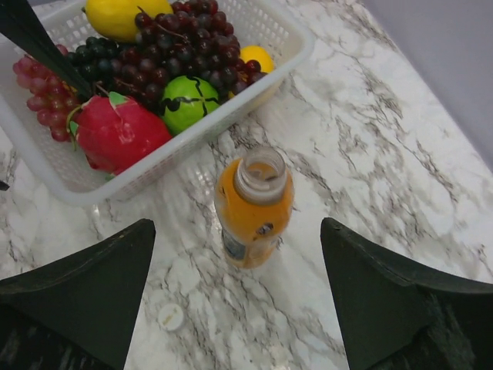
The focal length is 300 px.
Which way, left or right in the camera's view, would the bottle seen at x=254, y=196 move if kicked on the side turned away from the white cap seen at x=172, y=316?
a: left b: right
Answer: a
Which half of the photo would a careless crop have to discard to lose the white cap seen at x=172, y=316, right or left?
a: left b: right
Answer: a
In 'the bottle seen at x=254, y=196 is ___ the camera than the white cap seen at x=172, y=316', which phrase, farther from or closer to, would make the sentence right?
a: closer to b: farther from
Answer: a
